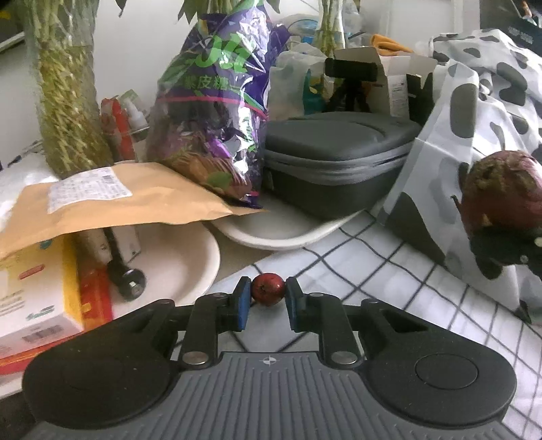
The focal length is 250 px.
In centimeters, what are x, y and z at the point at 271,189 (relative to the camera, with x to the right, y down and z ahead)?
(0.3, -3.3, 23.5)

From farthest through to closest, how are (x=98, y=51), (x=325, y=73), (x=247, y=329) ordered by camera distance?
(x=98, y=51) > (x=325, y=73) > (x=247, y=329)

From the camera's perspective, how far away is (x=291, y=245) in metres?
0.195

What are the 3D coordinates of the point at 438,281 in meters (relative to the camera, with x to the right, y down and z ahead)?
(0.146, 0.049, 0.178)

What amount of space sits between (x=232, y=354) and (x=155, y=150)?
22.6 centimetres

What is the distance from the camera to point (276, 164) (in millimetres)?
218

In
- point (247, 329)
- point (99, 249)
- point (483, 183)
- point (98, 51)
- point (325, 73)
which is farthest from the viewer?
point (98, 51)

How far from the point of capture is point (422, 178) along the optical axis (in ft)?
0.653

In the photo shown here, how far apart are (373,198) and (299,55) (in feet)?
1.039

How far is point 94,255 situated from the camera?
0.174m

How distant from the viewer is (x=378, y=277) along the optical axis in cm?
18.5

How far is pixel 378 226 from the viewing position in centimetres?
23.7

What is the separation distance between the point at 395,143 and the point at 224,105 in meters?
0.165

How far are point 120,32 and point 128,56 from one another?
0.092m

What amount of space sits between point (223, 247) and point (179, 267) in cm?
4.2

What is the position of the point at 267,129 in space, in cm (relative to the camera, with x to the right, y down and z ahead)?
(-0.2, -9.4, 23.5)

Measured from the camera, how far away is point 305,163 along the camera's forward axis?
7.79 inches

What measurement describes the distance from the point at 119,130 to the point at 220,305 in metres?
0.536

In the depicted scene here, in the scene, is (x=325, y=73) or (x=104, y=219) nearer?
(x=104, y=219)

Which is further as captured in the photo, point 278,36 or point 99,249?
point 278,36

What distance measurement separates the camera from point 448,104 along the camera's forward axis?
0.208m

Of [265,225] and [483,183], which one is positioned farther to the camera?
[265,225]

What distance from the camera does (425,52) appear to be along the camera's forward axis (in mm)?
391
